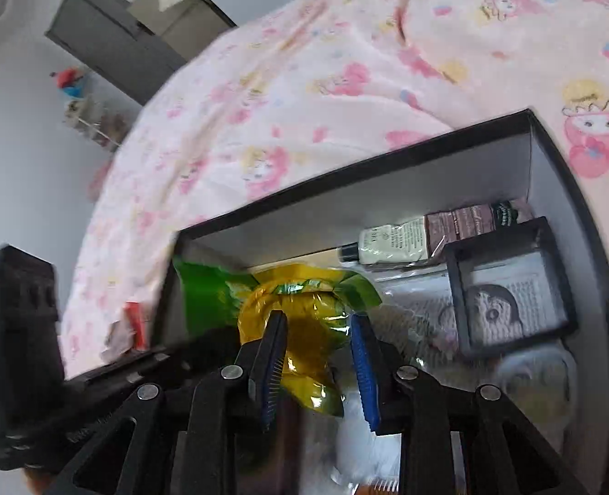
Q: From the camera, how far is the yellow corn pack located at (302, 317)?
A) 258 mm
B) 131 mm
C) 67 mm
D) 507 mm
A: B
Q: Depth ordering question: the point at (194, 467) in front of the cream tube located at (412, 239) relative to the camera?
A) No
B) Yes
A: B
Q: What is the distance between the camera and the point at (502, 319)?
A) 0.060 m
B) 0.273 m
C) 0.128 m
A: C
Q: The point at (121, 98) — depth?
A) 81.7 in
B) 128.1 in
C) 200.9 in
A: A
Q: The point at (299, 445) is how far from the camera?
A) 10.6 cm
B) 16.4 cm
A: B
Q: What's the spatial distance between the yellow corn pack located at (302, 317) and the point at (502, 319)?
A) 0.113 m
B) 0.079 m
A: A
